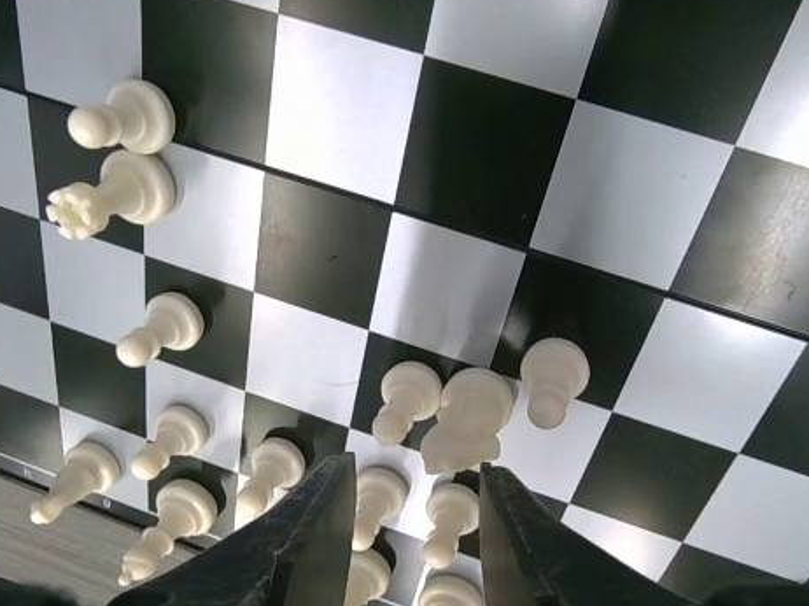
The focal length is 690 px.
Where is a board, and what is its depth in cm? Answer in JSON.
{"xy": [710, 181], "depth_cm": 13.4}
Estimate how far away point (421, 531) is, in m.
0.20
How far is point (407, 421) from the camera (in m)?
0.16
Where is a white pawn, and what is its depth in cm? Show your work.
Location: (91, 470)
Edges: (29, 508), (111, 454)
Size in pixels = sqrt((111 - 29)^2 + (508 - 454)^2) = 98 px
Physical size ≈ 2.8 cm
Depth = focal length * physical size / size in pixels = 690 * 2.8 / 98 = 19.7 cm
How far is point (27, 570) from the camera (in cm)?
30.1
